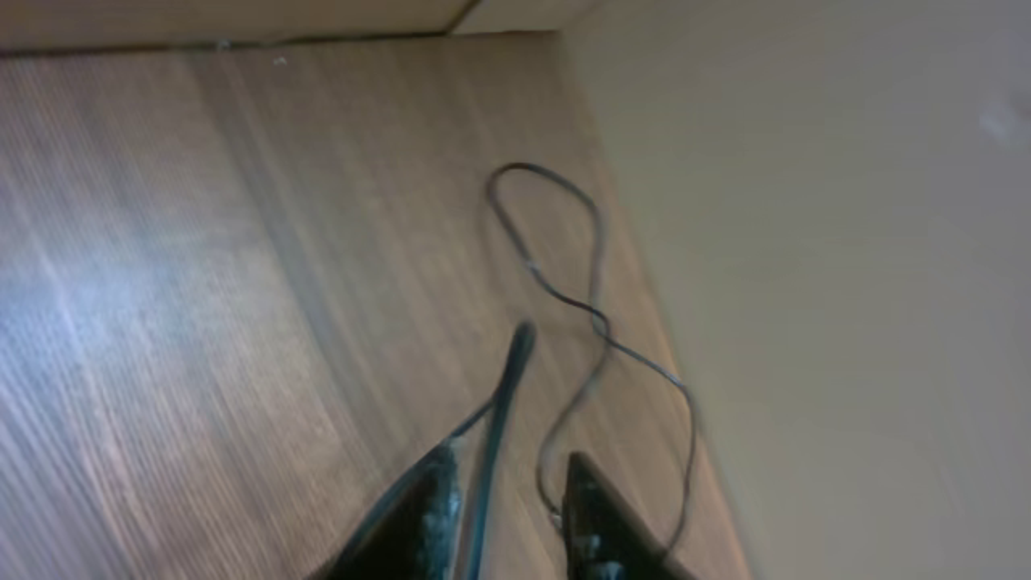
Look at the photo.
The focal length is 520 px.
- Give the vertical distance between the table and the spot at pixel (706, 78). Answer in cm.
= 11.0
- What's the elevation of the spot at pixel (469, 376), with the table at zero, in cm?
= 0.0
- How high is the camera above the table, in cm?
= 29.5
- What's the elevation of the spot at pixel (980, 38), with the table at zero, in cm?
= 24.2
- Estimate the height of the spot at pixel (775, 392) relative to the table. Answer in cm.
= 7.8
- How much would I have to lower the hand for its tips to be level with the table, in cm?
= 21.3
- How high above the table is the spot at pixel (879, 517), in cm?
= 12.2
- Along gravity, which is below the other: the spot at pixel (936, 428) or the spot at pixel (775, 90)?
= spot at pixel (775, 90)
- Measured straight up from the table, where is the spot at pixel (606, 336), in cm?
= 0.0
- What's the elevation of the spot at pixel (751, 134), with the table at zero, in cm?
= 12.5
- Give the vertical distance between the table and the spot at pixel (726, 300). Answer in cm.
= 6.6
